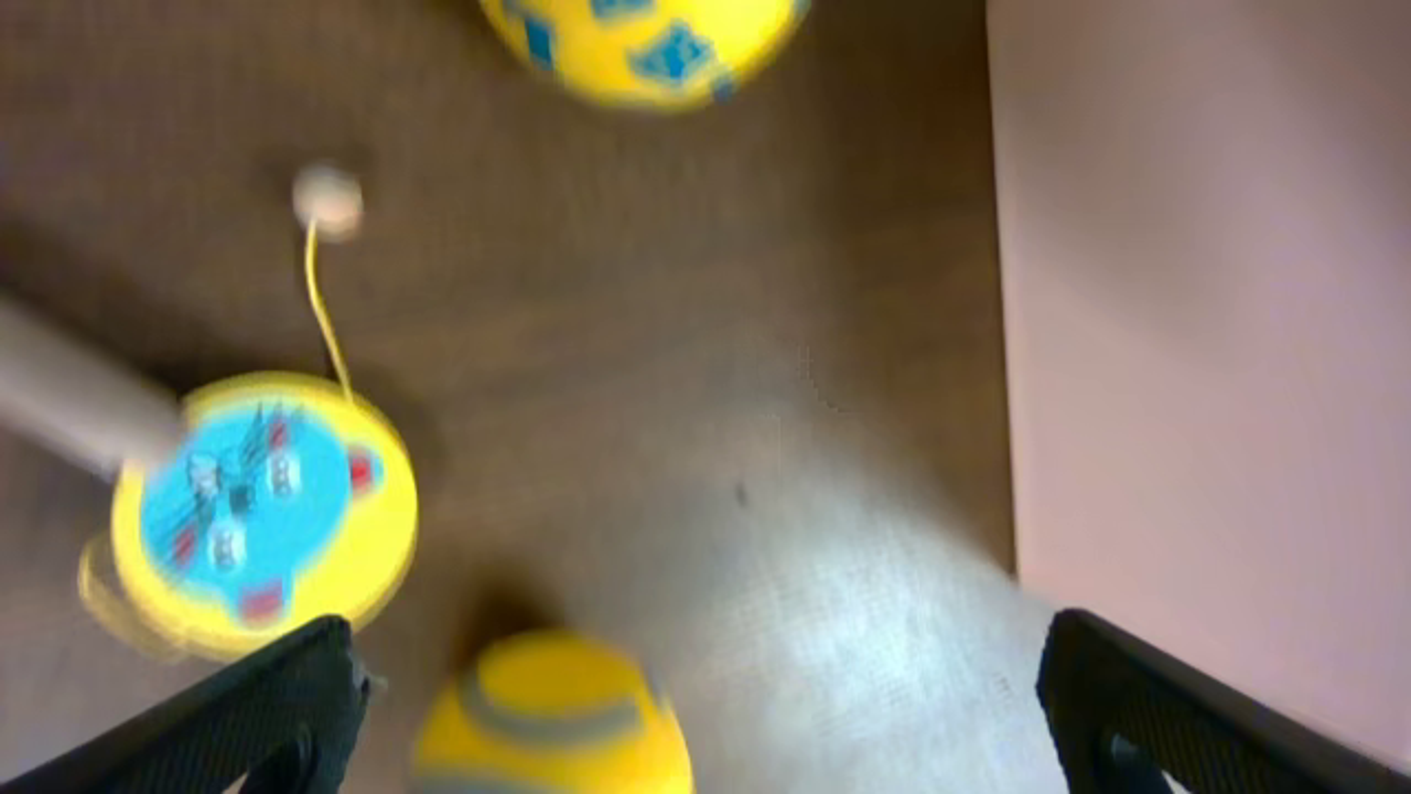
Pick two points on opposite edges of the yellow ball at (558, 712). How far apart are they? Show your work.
Actual size ≈ 4.9 cm
Endpoints: (433, 712), (671, 712)
Size in the image = 671 - 433 = 238 px
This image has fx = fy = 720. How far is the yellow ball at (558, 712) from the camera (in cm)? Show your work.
Distance = focal length * actual size / size in the image = 720 * 4.9 / 238 = 14.8 cm
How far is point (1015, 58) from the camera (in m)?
0.198
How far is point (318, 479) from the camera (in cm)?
13.9
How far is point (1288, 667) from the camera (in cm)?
15.6
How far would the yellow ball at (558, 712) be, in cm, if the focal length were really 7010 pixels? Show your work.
Distance = focal length * actual size / size in the image = 7010 * 4.9 / 238 = 144.3 cm
